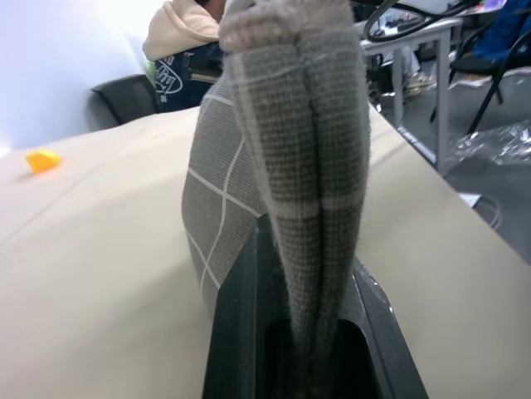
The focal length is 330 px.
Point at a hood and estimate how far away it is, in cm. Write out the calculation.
Location: (181, 27)
Endpoints: (149, 34), (209, 16)
Size in pixels = sqrt((209 - 149)^2 + (34 - 16)^2) = 63 px
True size ≈ 19.1 cm
Distance from the camera = focal length * true size / size in pixels = 330 * 19.1 / 63 = 100.0 cm
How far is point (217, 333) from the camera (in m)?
0.061
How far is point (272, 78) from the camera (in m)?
0.052
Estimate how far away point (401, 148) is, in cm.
29.2
